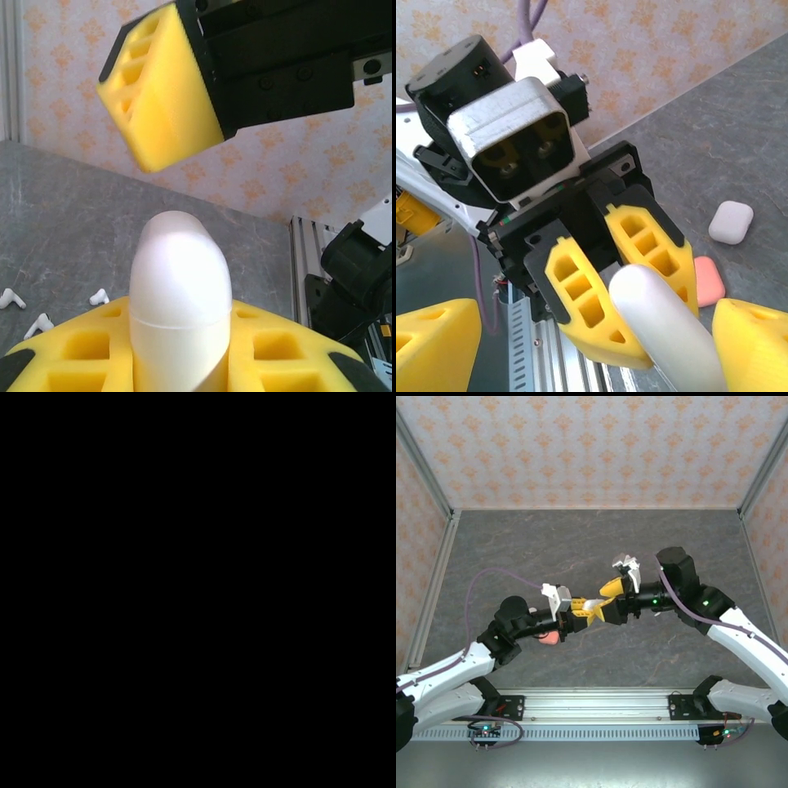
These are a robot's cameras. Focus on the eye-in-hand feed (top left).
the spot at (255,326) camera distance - 7.1cm.
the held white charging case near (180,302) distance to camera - 5.8cm.
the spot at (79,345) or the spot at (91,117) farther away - The spot at (91,117).
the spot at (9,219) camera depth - 49.5cm.
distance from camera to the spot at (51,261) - 43.8cm.
